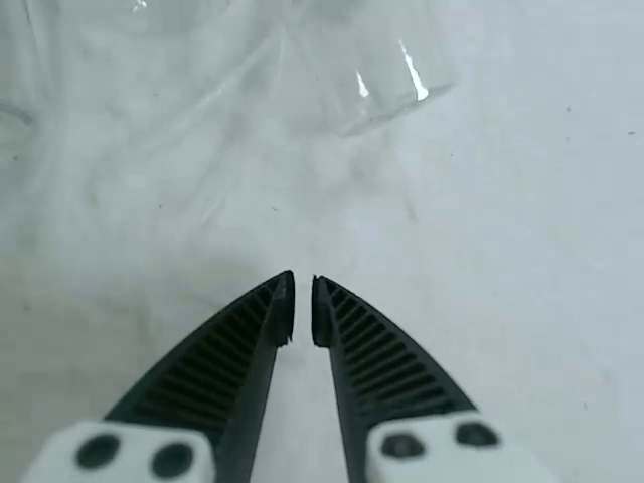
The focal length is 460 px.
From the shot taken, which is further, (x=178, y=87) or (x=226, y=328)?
(x=178, y=87)

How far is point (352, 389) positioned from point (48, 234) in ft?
0.34

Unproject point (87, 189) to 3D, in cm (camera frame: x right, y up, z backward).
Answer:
(-7.1, 1.4, -14.2)

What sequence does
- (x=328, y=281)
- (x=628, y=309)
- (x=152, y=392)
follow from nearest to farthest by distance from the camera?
(x=152, y=392)
(x=328, y=281)
(x=628, y=309)

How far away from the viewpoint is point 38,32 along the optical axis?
0.15 meters

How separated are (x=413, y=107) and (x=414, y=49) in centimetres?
2.3

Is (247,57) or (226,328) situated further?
(247,57)

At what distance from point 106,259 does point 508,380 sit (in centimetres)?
14.5

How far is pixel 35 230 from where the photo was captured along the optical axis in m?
0.14

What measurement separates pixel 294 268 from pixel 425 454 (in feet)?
0.29

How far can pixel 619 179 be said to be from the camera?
0.19 meters

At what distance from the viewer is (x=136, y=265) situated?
0.14 meters

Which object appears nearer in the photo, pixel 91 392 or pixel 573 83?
pixel 91 392

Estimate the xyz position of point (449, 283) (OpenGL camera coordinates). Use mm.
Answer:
(49, -17, -167)

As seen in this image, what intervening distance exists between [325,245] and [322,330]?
43 mm

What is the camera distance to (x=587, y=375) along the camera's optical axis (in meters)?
0.18

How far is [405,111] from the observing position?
0.17m

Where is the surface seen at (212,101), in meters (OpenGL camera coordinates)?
(-0.034, 0.045, -0.152)

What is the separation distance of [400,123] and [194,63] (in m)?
0.08

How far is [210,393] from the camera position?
0.09 meters

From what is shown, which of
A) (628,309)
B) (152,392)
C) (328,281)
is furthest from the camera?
(628,309)

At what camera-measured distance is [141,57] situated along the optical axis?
149 mm

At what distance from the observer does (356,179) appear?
0.16m
